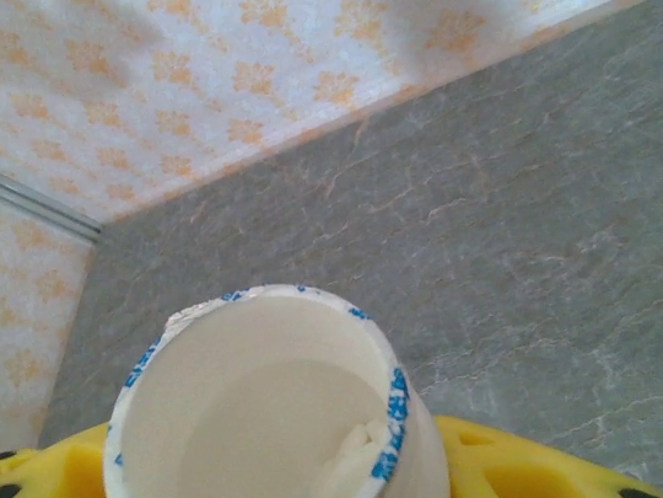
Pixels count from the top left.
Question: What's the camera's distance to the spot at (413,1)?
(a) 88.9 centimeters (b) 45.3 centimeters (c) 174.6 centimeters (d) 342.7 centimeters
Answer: (b) 45.3 centimeters

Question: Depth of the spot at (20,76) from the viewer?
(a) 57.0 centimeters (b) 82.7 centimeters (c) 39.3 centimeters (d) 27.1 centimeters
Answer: (a) 57.0 centimeters

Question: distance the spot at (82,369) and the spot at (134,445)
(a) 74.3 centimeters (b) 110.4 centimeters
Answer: (a) 74.3 centimeters

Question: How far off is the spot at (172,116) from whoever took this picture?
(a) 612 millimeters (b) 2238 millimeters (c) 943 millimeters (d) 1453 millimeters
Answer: (a) 612 millimeters

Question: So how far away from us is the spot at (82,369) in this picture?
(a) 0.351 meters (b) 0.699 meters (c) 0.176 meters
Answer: (b) 0.699 meters

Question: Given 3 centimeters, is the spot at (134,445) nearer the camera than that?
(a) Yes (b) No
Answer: (b) No

